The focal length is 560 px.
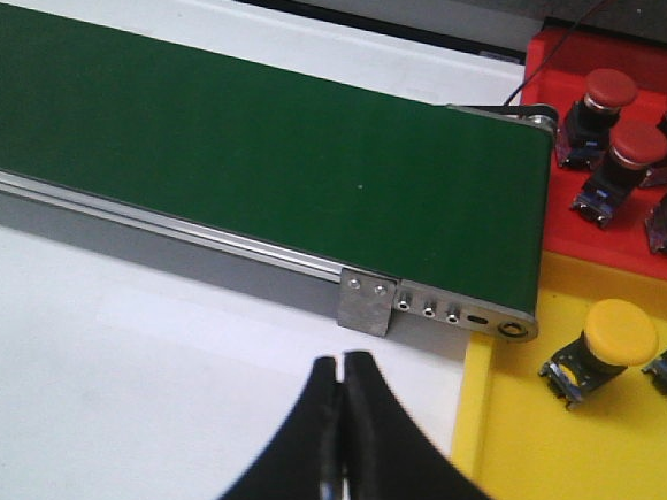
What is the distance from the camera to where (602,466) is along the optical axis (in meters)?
0.333

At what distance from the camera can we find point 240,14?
567 millimetres

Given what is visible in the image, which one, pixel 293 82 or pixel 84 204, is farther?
pixel 293 82

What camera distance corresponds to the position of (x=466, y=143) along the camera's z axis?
381 mm

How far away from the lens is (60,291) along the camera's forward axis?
387 mm

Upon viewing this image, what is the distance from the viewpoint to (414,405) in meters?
0.352

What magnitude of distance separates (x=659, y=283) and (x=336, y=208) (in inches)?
8.63

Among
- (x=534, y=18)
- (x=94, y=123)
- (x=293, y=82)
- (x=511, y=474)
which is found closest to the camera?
(x=511, y=474)

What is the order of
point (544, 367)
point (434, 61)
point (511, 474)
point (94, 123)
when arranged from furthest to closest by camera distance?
1. point (434, 61)
2. point (94, 123)
3. point (544, 367)
4. point (511, 474)

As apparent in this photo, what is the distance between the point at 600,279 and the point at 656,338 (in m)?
0.092

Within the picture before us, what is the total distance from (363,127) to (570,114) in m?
0.178

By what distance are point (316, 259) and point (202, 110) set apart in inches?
5.57

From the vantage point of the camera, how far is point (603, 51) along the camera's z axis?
0.508 metres

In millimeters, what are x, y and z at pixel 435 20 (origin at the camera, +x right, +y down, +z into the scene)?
(97, -220, 542)

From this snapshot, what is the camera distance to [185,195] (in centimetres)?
34.6

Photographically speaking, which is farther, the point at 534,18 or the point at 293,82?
the point at 534,18

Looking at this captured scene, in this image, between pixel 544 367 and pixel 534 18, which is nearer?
pixel 544 367

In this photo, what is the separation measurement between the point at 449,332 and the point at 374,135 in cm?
14.3

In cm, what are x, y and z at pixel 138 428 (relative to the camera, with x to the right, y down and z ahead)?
(-11.5, 10.5, 33.8)

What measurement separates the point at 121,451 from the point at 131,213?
13.8 cm

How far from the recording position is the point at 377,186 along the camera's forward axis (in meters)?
0.358

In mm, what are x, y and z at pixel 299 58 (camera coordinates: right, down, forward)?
(-32, -181, 535)

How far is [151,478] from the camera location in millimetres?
322
